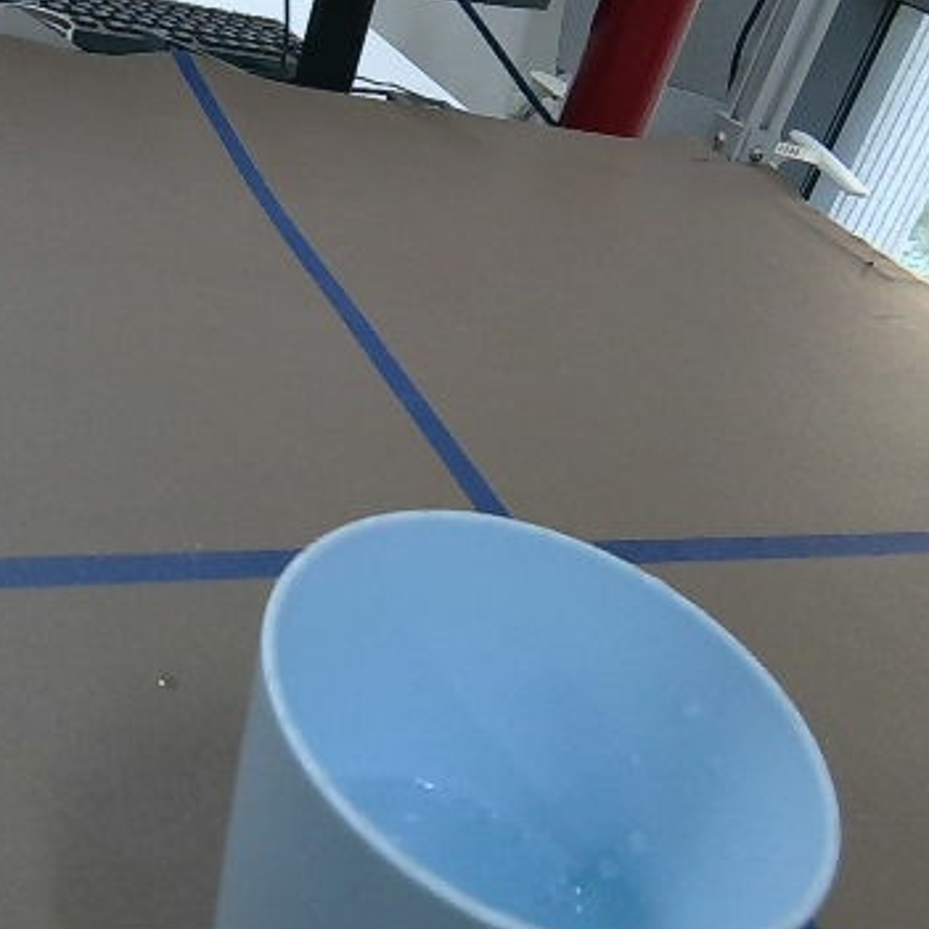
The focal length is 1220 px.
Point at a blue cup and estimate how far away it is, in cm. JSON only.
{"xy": [517, 755], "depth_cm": 20.4}
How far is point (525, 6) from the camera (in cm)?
97.6
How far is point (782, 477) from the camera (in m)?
0.426
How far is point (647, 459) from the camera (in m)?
0.411
